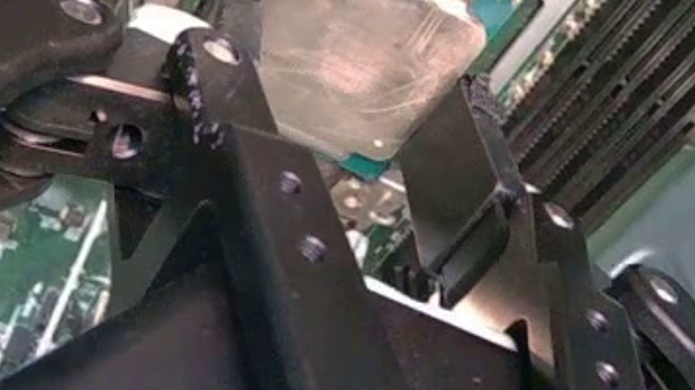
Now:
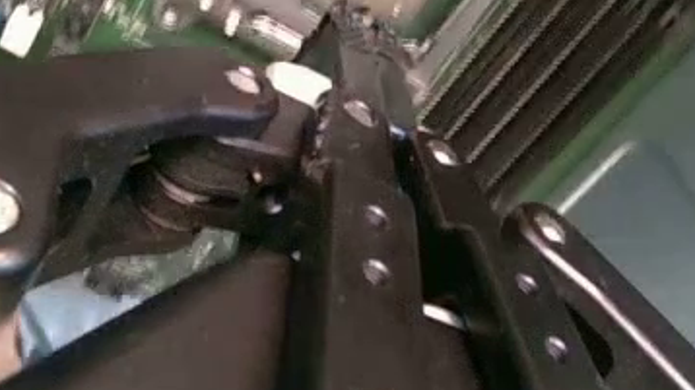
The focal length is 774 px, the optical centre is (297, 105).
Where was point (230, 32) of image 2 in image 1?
hidden
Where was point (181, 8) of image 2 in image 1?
hidden
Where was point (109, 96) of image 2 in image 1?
on the gripper
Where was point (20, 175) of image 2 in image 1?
on the gripper
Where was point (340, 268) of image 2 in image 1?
on the gripper
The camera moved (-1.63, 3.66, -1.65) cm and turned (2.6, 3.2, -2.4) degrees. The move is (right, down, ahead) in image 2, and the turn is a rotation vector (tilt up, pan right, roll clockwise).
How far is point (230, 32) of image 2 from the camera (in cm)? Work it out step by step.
In image 1: hidden, so can't triangulate
Depth by eye ≈ 19.1 cm
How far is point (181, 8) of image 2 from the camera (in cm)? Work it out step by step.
In image 1: hidden, so can't triangulate
Depth by eye ≈ 19.2 cm
